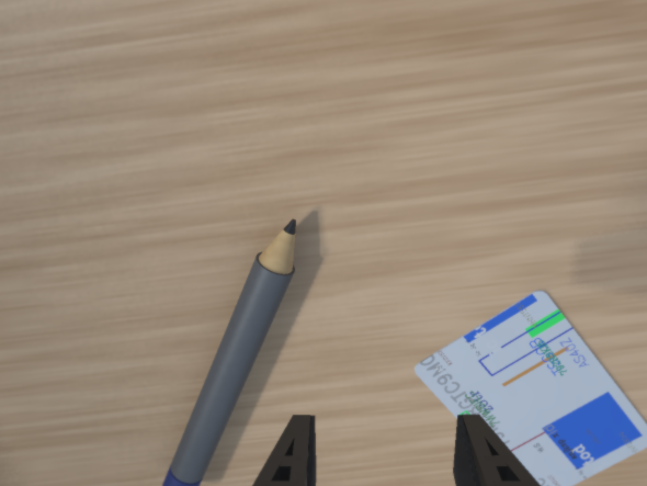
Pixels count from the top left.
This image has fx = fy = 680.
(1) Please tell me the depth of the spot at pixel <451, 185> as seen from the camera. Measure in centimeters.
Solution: 21.2 cm, roughly.
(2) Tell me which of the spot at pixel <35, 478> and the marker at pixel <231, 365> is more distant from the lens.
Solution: The spot at pixel <35, 478> lies farther out.
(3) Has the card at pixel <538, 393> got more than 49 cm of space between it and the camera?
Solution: No.
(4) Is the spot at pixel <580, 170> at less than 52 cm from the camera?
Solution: Yes.
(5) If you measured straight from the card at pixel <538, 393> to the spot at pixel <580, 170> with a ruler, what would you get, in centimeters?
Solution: Looks like 8.6 cm.
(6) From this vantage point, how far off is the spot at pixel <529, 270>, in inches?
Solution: Approximately 8.9 in.
